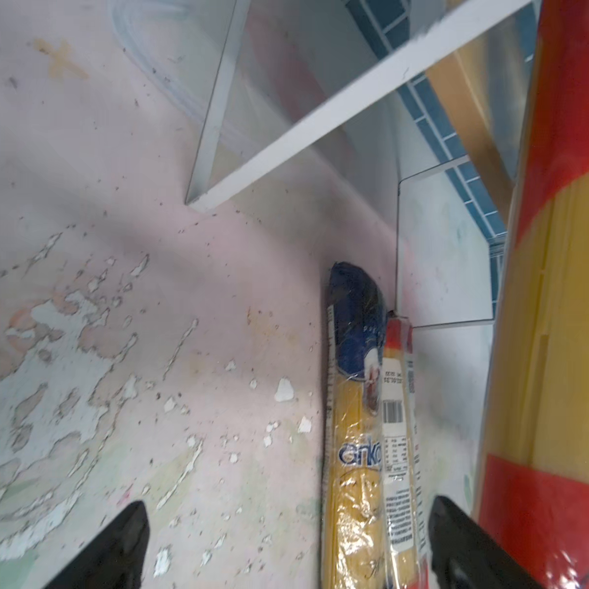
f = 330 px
Prompt: how far left right up down to get on the yellow pasta package @ 353,508
Response: Right: 5.1 cm, down: 15.6 cm

Prompt: Question for the scene: gripper goes 7 cm ahead in its facing direction — is the yellow pasta package @ 353,508 still beyond it? Reply YES or NO.
Response: YES

